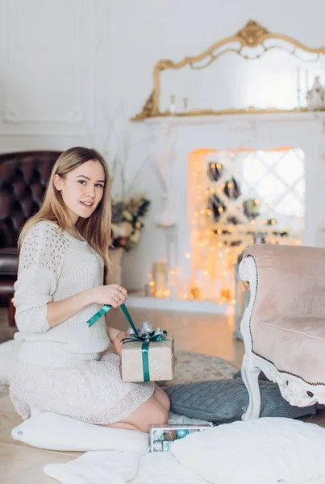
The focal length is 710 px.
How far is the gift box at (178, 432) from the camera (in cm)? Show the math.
Endpoints: (149, 432), (212, 426)
Real size ≈ 19.5 cm
Apparent size = √((212 − 149)² + (432 − 426)²) = 63 px
Distance = focal length × real size / apparent size = 710 × 19.5 / 63 = 219.8 cm
